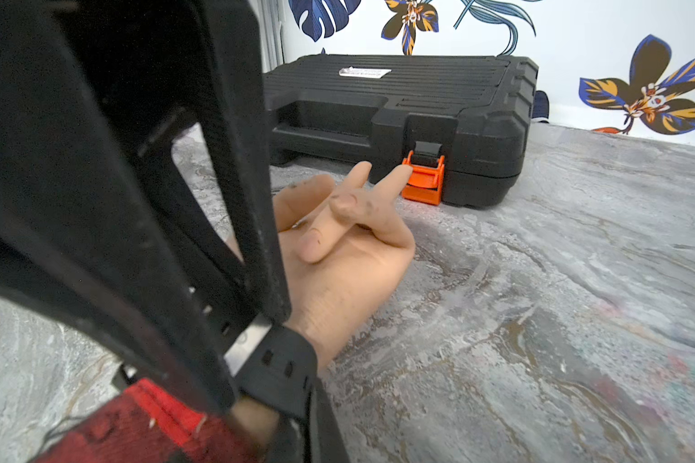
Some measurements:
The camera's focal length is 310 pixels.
Input: Relative to the gripper's current aim, how far over and up or down is the case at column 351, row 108?
[1] 4 cm to the right, 5 cm up
[2] 4 cm to the left, 5 cm up
[3] 4 cm to the left, 5 cm down
[4] 4 cm to the right, 5 cm down
Output: [1] 4 cm to the right, 5 cm up
Input: The white label: does the gripper go up or down in its camera picture to point straight at it?
[1] down
[2] up
Output: [2] up
Input: how much to nudge the hand left or right for the white label
[1] 5 cm to the right
[2] 5 cm to the left
Output: [1] 5 cm to the right
